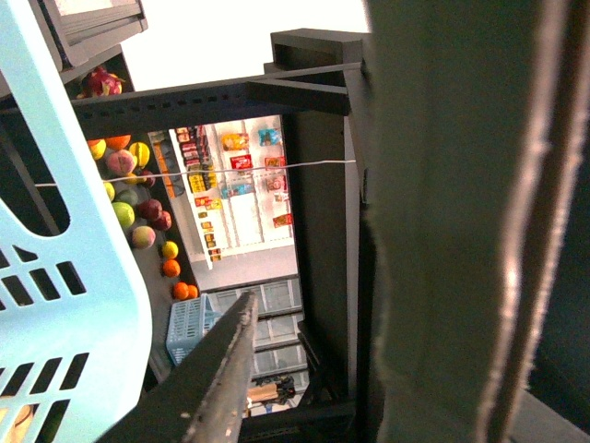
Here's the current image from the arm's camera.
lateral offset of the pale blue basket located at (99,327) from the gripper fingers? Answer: left 13.2 cm
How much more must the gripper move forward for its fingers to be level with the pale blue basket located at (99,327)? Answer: 9.0 cm
